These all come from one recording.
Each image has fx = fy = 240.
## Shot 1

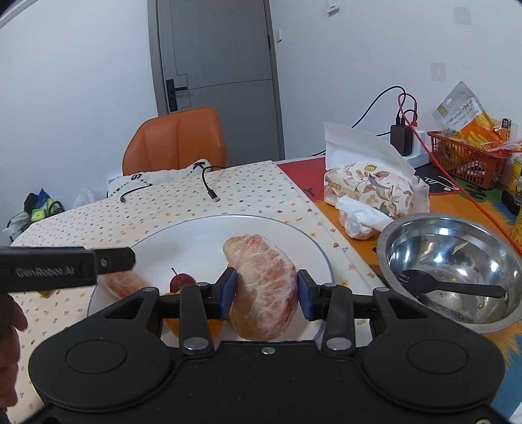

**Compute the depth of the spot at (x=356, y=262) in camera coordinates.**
Seen from the camera, the spot at (x=356, y=262) lies at a depth of 0.228 metres.

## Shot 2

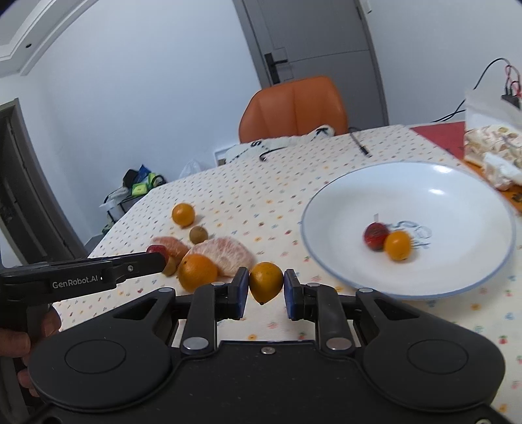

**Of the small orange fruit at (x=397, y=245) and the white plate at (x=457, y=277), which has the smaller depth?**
Looking at the small orange fruit at (x=397, y=245) and the white plate at (x=457, y=277), the camera sits closer to the white plate.

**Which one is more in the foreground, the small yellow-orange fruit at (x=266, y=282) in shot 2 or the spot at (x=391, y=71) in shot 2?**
Looking at the small yellow-orange fruit at (x=266, y=282) in shot 2 and the spot at (x=391, y=71) in shot 2, the camera sits closer to the small yellow-orange fruit at (x=266, y=282) in shot 2.

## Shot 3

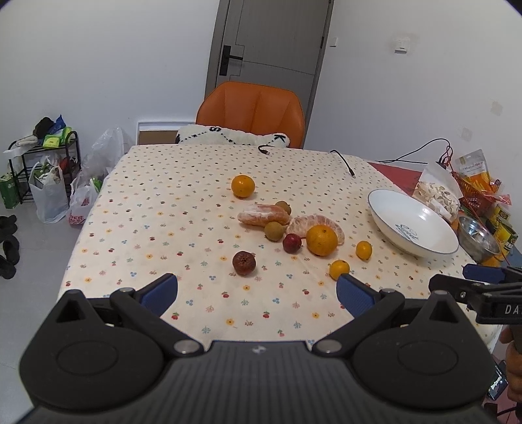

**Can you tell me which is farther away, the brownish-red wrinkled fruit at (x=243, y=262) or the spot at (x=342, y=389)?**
Of the brownish-red wrinkled fruit at (x=243, y=262) and the spot at (x=342, y=389), the camera is farther from the brownish-red wrinkled fruit at (x=243, y=262).

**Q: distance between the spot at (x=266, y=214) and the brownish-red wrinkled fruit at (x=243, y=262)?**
The vector from the spot at (x=266, y=214) to the brownish-red wrinkled fruit at (x=243, y=262) has a length of 0.086 metres.

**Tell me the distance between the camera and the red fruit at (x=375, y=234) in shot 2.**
In camera coordinates, the red fruit at (x=375, y=234) in shot 2 has a depth of 0.200 metres.

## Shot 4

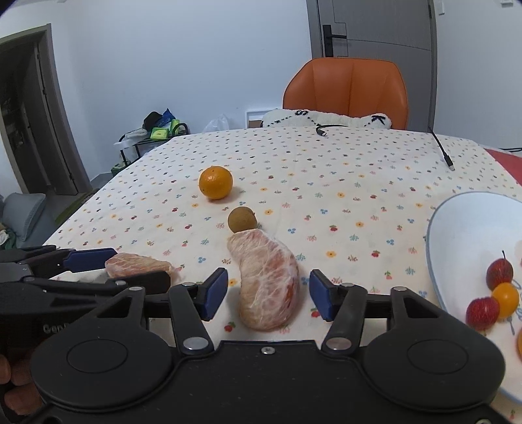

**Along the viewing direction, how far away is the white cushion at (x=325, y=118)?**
The camera is separated from the white cushion at (x=325, y=118) by 0.768 metres.

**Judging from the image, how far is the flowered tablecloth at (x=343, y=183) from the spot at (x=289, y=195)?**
The estimated distance from the spot at (x=289, y=195) to the flowered tablecloth at (x=343, y=183) is 0.064 metres.

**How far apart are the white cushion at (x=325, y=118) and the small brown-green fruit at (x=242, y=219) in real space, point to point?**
The segment joining the white cushion at (x=325, y=118) and the small brown-green fruit at (x=242, y=219) has a length of 0.688 metres.

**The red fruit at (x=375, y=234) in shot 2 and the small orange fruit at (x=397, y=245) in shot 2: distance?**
From the red fruit at (x=375, y=234) in shot 2 to the small orange fruit at (x=397, y=245) in shot 2 it is 0.025 metres.

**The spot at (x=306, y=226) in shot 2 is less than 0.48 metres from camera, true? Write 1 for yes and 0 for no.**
1

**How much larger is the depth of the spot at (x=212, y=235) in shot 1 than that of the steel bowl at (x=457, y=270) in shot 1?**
The depth of the spot at (x=212, y=235) in shot 1 minus the depth of the steel bowl at (x=457, y=270) in shot 1 comes out to 0.087 metres.

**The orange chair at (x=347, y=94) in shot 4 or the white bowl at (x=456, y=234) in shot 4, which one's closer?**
Out of the white bowl at (x=456, y=234) in shot 4 and the orange chair at (x=347, y=94) in shot 4, closest to the camera is the white bowl.

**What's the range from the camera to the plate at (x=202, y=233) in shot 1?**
Looking through the camera, the plate at (x=202, y=233) in shot 1 is about 0.261 metres away.

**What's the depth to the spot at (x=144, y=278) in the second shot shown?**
The camera is separated from the spot at (x=144, y=278) in the second shot shown by 0.283 metres.

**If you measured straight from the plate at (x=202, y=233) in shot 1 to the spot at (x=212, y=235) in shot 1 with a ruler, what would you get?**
The spot at (x=212, y=235) in shot 1 lies at a distance from the plate at (x=202, y=233) in shot 1 of about 0.012 metres.

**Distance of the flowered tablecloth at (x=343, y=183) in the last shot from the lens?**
The z-distance from the camera to the flowered tablecloth at (x=343, y=183) in the last shot is 0.268 metres.

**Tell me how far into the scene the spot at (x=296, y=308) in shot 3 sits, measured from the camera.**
The depth of the spot at (x=296, y=308) in shot 3 is 0.238 metres.

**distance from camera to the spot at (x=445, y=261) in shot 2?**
The image puts the spot at (x=445, y=261) in shot 2 at a depth of 0.166 metres.

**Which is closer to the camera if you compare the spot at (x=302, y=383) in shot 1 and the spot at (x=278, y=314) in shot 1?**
Of the spot at (x=302, y=383) in shot 1 and the spot at (x=278, y=314) in shot 1, nearest the camera position is the spot at (x=302, y=383) in shot 1.

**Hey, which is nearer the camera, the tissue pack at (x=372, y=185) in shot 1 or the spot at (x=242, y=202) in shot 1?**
Between the tissue pack at (x=372, y=185) in shot 1 and the spot at (x=242, y=202) in shot 1, the one closer to the camera is the tissue pack at (x=372, y=185) in shot 1.

